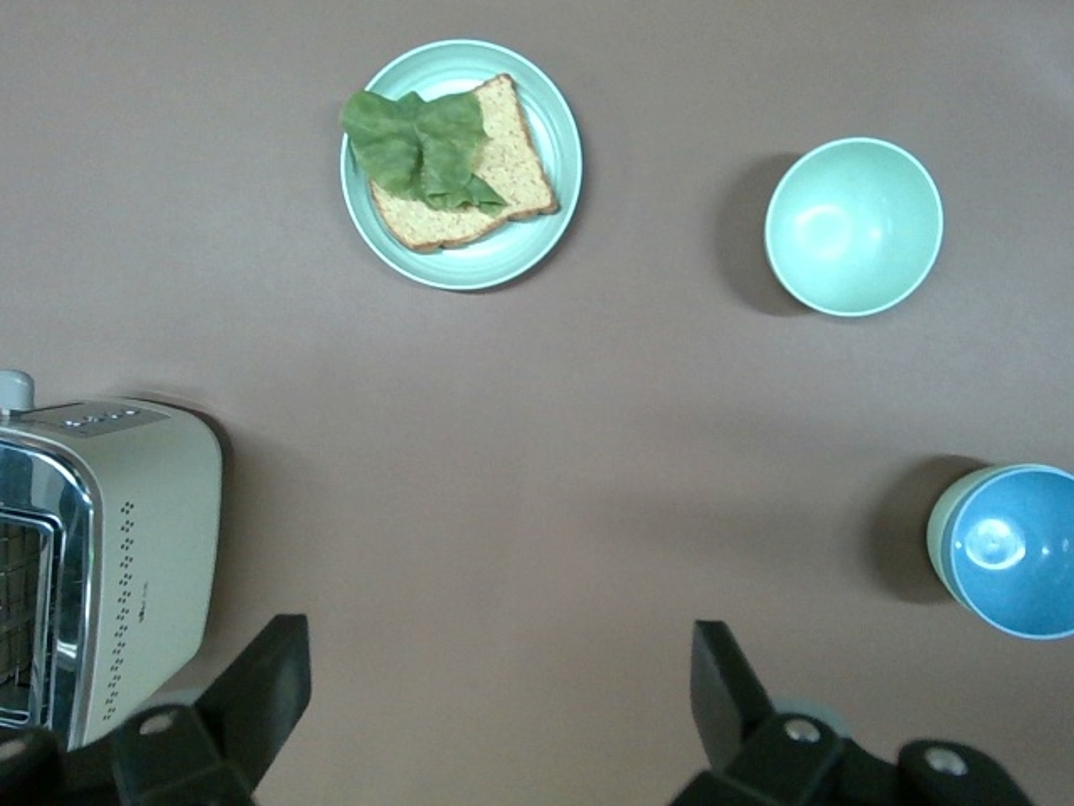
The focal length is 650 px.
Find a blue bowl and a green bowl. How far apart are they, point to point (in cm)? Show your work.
Blue bowl: pixel (1019, 551), depth ≈ 55.5 cm
Green bowl: pixel (935, 541), depth ≈ 53.8 cm
Gap across the image ≈ 8.4 cm
Depth gap = 55.5 − 53.8 = 1.7 cm
Total distance = √(gap across the image² + depth gap²) = √(8.4² + 1.7²) = 8.6 cm
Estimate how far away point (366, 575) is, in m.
0.604
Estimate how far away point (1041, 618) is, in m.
0.520
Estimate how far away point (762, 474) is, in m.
0.577
